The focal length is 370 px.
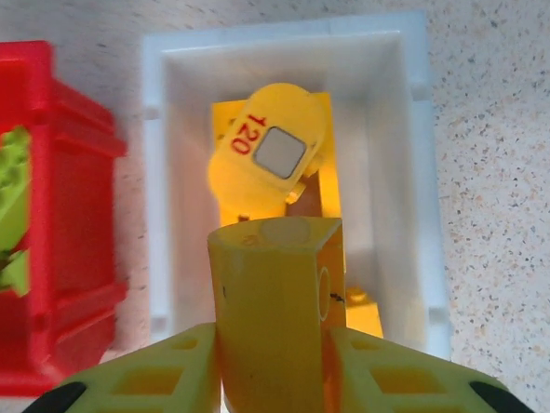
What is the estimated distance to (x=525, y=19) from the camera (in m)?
0.224

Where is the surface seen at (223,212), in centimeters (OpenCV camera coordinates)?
(-2.3, 0.3, 16.6)

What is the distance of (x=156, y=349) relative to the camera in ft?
0.248

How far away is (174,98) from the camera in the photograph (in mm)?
162

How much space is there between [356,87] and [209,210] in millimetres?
105

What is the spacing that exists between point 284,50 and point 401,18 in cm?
5.0

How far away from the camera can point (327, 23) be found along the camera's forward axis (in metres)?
0.151

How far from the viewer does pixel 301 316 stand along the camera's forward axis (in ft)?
0.243

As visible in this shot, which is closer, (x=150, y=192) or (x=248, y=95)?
(x=150, y=192)

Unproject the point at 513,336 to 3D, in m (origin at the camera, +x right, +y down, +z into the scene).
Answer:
(0.141, 0.077, 0.215)

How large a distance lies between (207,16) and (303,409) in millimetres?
235

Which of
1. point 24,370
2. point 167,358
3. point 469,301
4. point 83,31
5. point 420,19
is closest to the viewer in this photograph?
point 167,358

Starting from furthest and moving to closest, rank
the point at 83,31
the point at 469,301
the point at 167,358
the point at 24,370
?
the point at 83,31, the point at 469,301, the point at 24,370, the point at 167,358

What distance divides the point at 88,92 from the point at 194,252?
0.144m

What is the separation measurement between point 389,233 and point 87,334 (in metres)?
0.161

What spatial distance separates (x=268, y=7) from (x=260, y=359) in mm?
224

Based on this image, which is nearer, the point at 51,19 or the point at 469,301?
the point at 469,301

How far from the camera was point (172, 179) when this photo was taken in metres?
0.155

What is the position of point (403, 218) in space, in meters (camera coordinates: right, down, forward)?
(0.056, 0.005, 0.161)

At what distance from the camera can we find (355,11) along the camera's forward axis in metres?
0.230

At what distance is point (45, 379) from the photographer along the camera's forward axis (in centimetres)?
18.3

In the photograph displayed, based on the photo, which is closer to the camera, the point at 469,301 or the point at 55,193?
the point at 55,193

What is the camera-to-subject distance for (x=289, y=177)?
0.528ft
